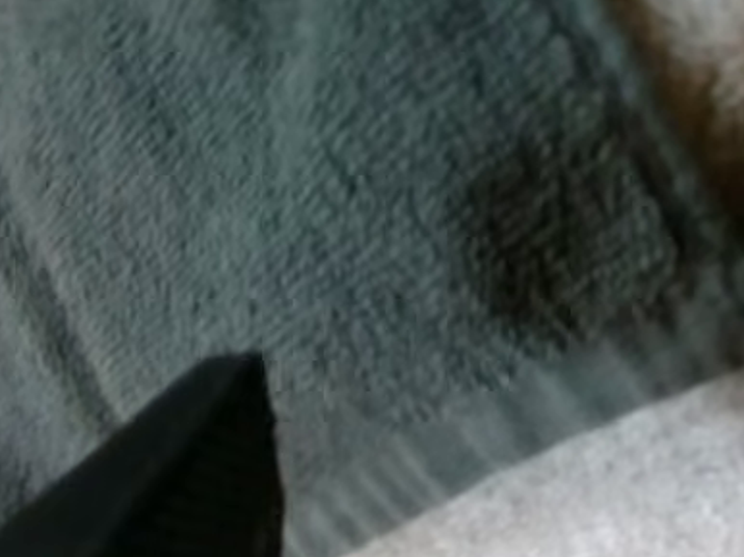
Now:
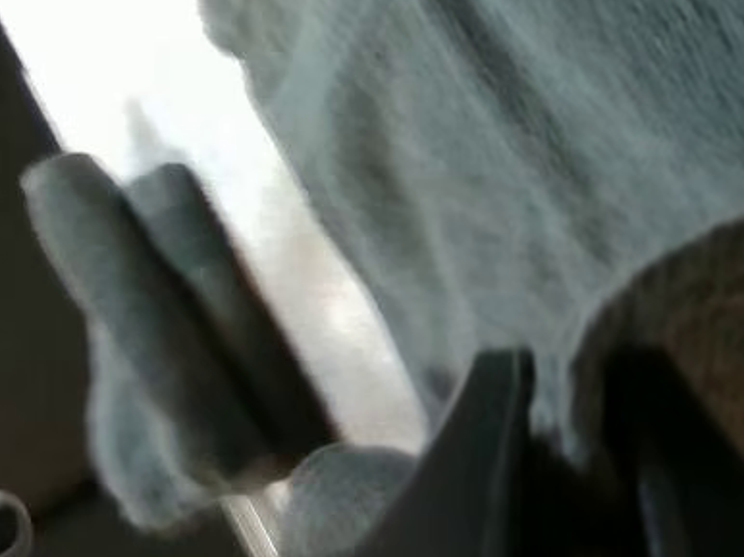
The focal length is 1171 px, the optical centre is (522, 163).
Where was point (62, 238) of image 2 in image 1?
out of view
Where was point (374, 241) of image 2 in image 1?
out of view
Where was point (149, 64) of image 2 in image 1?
out of view
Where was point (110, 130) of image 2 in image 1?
out of view
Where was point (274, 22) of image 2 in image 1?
out of view
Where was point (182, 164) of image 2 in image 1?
out of view
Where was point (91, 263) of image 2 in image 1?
out of view
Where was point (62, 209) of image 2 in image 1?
out of view
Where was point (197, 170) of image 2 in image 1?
out of view
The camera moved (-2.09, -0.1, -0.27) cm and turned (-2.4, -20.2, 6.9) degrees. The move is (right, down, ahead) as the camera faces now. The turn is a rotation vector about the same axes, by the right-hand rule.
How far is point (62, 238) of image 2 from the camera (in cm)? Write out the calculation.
Match in image 1: out of view, so can't triangulate
Depth: about 51.4 cm
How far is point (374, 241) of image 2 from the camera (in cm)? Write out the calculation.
Match in image 1: out of view, so can't triangulate
Depth: about 37.0 cm
